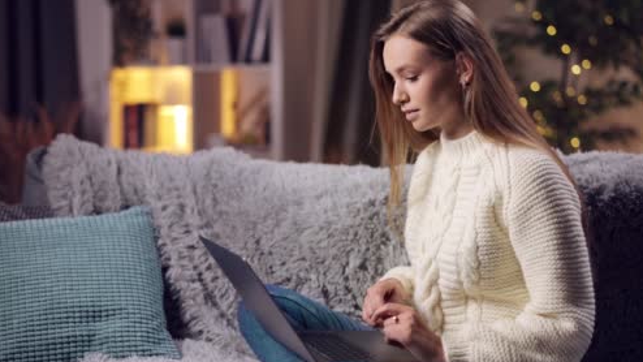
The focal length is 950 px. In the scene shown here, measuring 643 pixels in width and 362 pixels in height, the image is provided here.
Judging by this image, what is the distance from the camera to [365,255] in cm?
195

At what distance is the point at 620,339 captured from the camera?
5.97ft

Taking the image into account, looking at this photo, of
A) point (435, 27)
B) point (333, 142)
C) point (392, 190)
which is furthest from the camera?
point (333, 142)

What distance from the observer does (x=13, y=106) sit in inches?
167

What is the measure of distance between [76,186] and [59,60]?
2.45 m

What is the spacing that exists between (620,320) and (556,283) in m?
0.55

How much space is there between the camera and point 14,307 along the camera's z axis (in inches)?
68.7

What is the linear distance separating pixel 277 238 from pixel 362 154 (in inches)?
82.6

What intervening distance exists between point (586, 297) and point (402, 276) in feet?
1.40

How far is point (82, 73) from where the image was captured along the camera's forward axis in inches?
187

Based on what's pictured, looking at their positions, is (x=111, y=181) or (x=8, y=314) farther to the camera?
(x=111, y=181)

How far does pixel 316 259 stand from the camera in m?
1.97

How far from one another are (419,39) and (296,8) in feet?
9.16

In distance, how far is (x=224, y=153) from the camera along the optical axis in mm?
2183

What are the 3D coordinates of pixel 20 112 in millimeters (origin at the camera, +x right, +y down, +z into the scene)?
(-1328, -301, 4192)

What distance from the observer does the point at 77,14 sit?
4.71 metres

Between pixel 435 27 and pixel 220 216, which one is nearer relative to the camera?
pixel 435 27

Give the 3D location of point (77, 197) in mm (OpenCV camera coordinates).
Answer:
(-524, 35, 2041)

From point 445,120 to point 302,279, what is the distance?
568 mm

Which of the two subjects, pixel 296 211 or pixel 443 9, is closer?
pixel 443 9

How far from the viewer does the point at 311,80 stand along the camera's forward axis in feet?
14.5

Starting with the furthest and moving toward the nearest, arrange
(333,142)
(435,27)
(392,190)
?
1. (333,142)
2. (392,190)
3. (435,27)

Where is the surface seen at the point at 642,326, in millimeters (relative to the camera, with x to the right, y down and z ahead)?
(617, 279, 1822)
